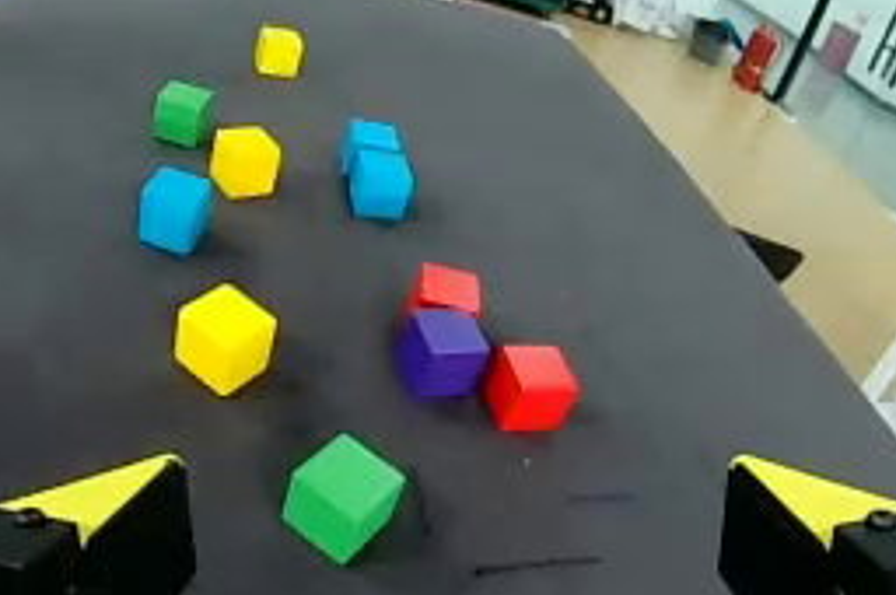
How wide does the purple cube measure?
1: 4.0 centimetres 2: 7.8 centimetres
1
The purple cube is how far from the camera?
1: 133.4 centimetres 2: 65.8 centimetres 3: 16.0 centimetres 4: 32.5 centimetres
4
